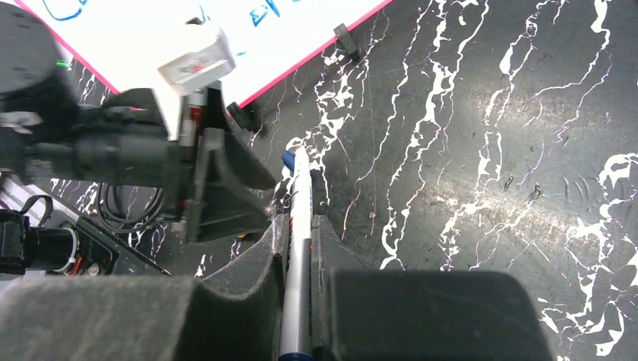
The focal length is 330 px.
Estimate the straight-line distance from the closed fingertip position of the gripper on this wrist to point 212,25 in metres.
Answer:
0.133

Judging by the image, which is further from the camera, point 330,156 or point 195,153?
point 330,156

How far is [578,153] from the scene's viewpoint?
259 millimetres

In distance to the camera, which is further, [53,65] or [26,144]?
[26,144]

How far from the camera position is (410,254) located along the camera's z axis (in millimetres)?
297

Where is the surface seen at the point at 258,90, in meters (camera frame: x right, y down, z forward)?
(-0.071, -0.109, 0.380)

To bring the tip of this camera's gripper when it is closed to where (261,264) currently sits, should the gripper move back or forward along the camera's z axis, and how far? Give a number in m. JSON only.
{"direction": "back", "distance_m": 0.062}

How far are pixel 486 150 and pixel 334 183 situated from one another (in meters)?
0.147

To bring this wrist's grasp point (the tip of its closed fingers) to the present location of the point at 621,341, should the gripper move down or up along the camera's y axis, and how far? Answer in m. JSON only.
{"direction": "down", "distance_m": 0.092}

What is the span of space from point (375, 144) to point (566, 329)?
0.216m

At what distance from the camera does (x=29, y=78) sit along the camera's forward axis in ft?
0.523

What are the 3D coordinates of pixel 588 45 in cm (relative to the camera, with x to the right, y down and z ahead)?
(22.7, -11.6, 27.2)

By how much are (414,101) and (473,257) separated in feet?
0.518

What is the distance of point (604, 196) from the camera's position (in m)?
0.246

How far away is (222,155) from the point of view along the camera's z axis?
0.728 ft

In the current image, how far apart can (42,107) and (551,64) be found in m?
0.374

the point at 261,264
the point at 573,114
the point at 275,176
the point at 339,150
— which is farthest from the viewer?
the point at 275,176

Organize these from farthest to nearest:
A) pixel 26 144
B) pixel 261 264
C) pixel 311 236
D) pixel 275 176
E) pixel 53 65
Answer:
pixel 275 176
pixel 26 144
pixel 53 65
pixel 311 236
pixel 261 264

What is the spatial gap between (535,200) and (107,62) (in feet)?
1.458

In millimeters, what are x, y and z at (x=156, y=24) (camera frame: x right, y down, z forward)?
(-169, -165, 335)

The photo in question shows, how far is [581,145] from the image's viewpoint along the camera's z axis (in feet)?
0.850

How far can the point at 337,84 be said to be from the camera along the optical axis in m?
0.368

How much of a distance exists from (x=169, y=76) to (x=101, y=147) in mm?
76

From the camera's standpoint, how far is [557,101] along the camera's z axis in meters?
0.272

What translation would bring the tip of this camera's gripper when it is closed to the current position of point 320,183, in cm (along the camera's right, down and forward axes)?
(0.9, -1.8, 20.1)

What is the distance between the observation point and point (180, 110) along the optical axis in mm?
218
